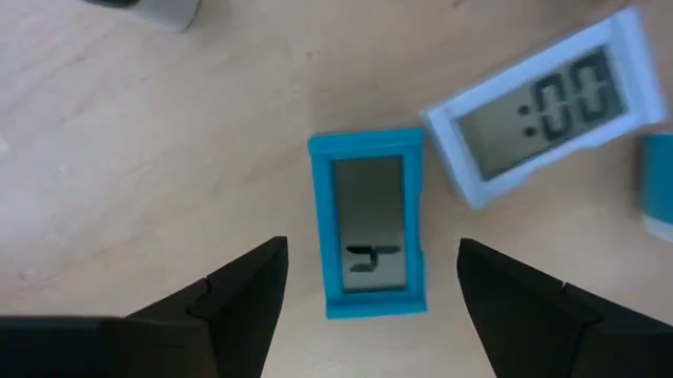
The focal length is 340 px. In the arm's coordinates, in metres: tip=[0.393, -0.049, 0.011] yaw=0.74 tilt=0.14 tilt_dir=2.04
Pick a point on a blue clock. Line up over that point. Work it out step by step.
Blue clock: at (368, 222)
Going straight down, the gripper lands at: (367, 241)
Gap right in the picture ≈ 0.000 m
Gap up in the picture ≈ 0.006 m
Picture right, in the arm's axes = (cos(yaw), sin(yaw)) = (cos(0.74), sin(0.74)) = (0.738, 0.674)
Picture up, in the arm's axes = (-sin(yaw), cos(yaw)) = (-0.674, 0.738)
Move = gap right × picture right + gap up × picture up = 0.000 × (0.738, 0.674) + 0.006 × (-0.674, 0.738) = (-0.004, 0.004) m
New position = tip + move = (0.393, -0.049) + (-0.004, 0.004) = (0.389, -0.045) m
Distance to move = √((-0.004)² + 0.004²) = 0.006 m
Lined up to begin with (within 0.02 m)? 0.006 < 0.02, so yes
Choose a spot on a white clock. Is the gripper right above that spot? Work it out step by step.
White clock: at (546, 109)
Going straight down, the gripper lands at: (367, 241)
Gap right in the picture ≈ 0.057 m
Gap up in the picture ≈ 0.044 m
Picture right, in the arm's axes = (cos(yaw), sin(yaw)) = (cos(0.74), sin(0.74)) = (0.738, 0.674)
Picture up, in the arm's axes = (-sin(yaw), cos(yaw)) = (-0.674, 0.738)
Move = gap right × picture right + gap up × picture up = 0.057 × (0.738, 0.674) + 0.044 × (-0.674, 0.738) = (0.012, 0.071) m
New position = tip + move = (0.393, -0.049) + (0.012, 0.071) = (0.405, 0.022) m
Distance to move = √(0.012² + 0.071²) = 0.072 m
Lined up (within 0.02 m)? 0.072 ≥ 0.02, so no
